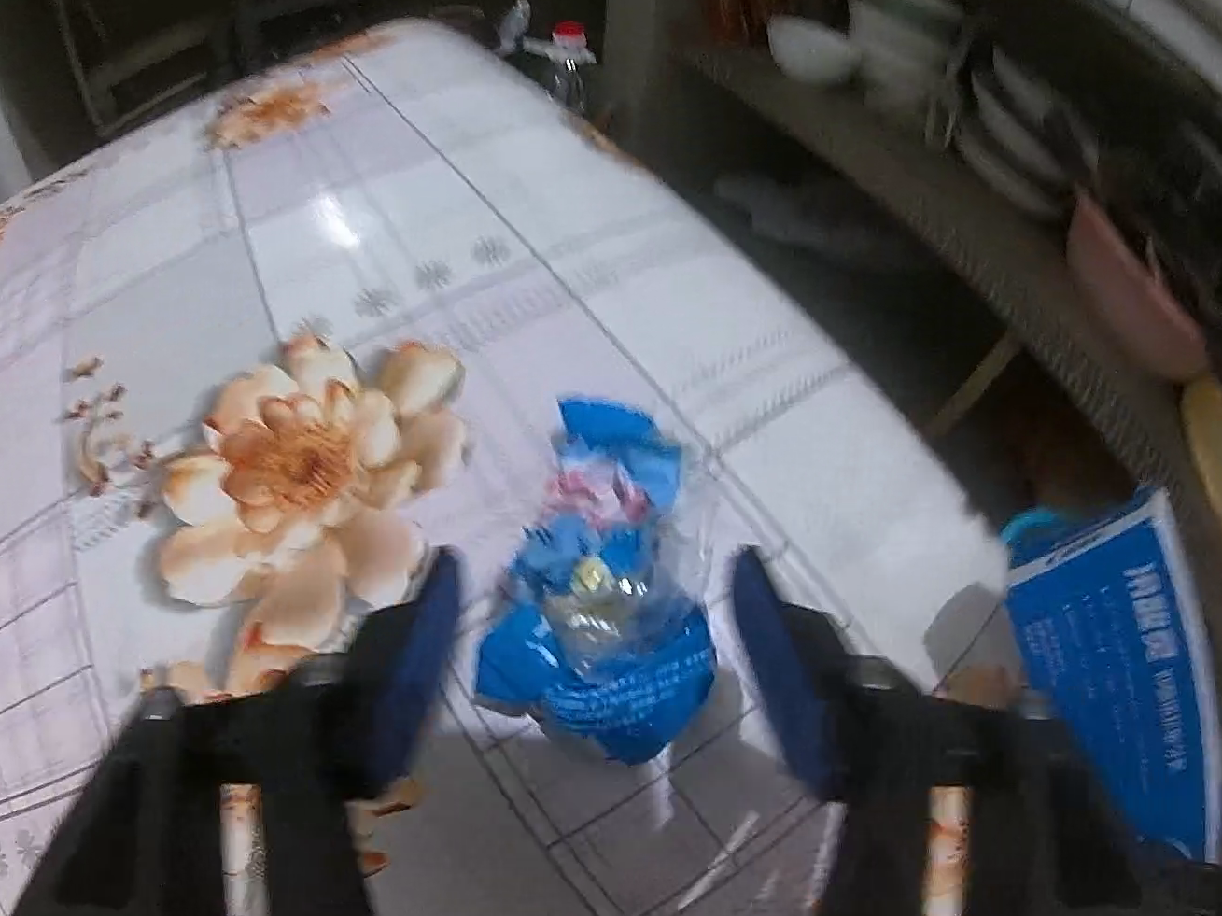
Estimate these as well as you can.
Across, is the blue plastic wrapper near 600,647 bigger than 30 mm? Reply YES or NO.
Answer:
YES.
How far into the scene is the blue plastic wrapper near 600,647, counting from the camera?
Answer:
I'd say 11 cm.
